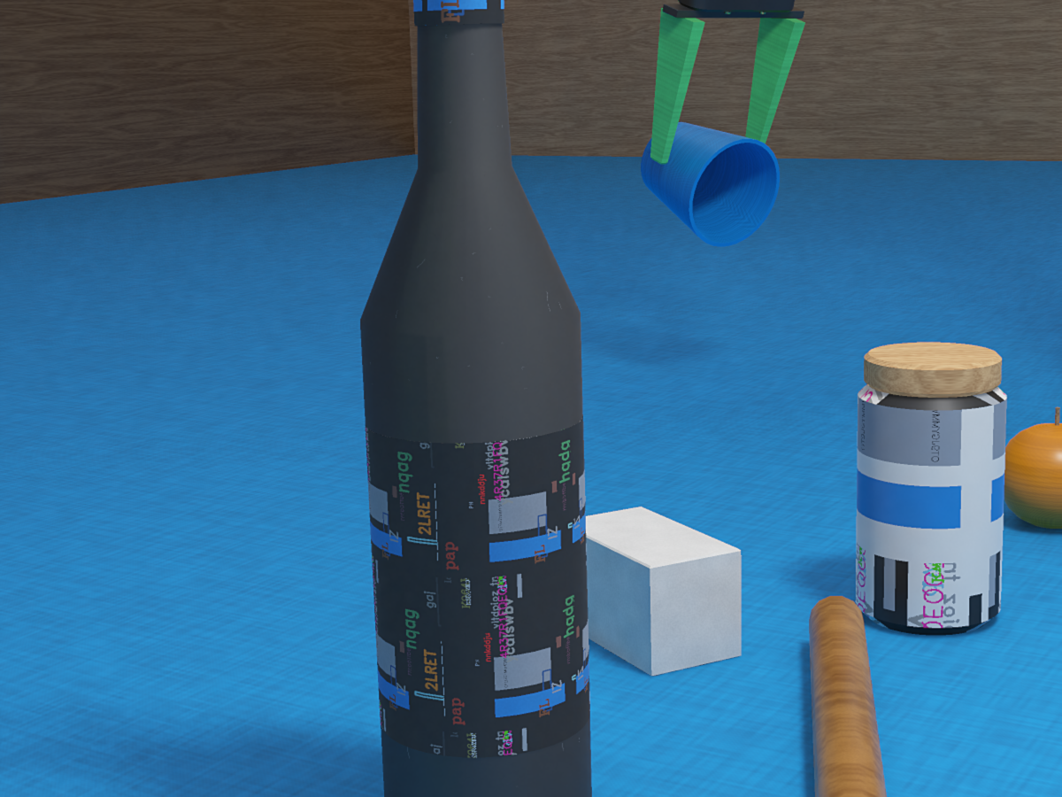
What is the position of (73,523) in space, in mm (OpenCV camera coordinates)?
(-279, 76, 1026)

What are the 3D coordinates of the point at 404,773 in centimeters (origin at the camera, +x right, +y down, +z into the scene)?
(-4.4, 13.1, 58.9)

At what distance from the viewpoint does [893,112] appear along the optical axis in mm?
3757

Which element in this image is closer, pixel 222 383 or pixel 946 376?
pixel 946 376

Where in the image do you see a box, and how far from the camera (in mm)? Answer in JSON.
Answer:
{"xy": [661, 591], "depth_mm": 745}

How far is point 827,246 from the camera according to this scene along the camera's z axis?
2259mm

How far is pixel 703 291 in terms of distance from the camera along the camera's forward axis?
1.889 m

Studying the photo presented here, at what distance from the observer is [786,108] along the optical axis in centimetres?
388.9

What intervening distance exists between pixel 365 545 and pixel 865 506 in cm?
30.4

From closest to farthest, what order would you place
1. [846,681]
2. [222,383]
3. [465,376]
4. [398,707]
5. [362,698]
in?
[465,376], [398,707], [846,681], [362,698], [222,383]

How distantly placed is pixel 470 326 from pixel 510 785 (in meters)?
0.160

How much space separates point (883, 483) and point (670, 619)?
12.2cm

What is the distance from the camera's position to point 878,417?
2.560 feet

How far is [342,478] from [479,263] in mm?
583

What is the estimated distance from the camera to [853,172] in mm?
3463

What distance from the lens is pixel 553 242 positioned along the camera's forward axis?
240.3cm

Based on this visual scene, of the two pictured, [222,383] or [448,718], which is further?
[222,383]

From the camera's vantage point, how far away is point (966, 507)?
0.774m
